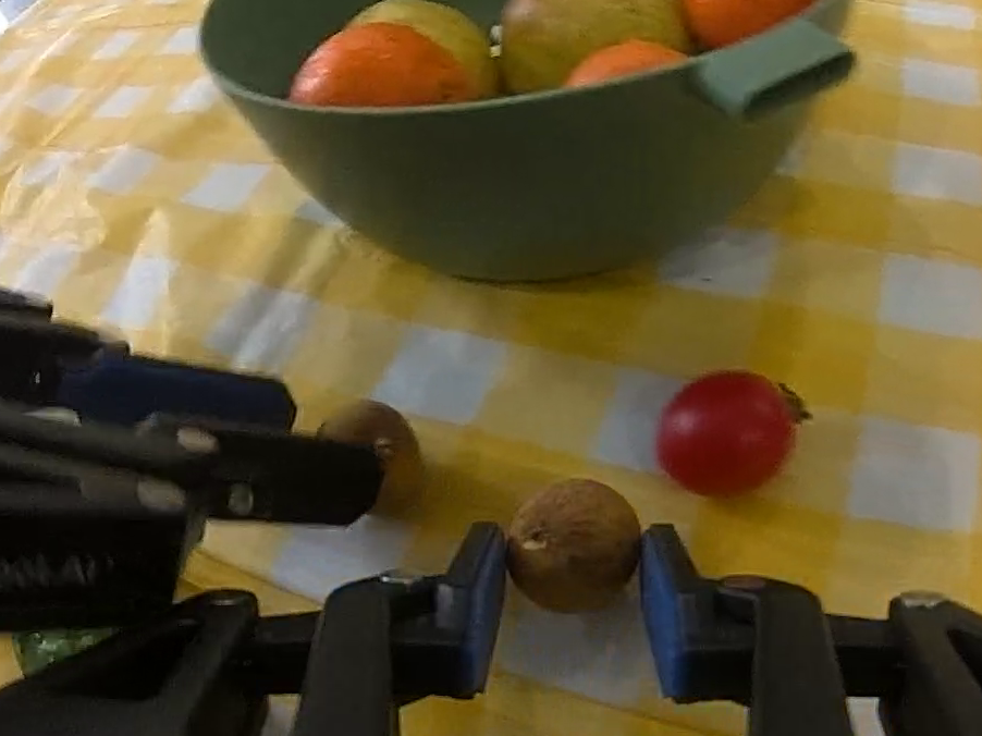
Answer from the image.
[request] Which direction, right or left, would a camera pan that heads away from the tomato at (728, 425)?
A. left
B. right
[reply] A
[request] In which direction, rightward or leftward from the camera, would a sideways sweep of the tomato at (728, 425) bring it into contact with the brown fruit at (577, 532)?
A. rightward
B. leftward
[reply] B
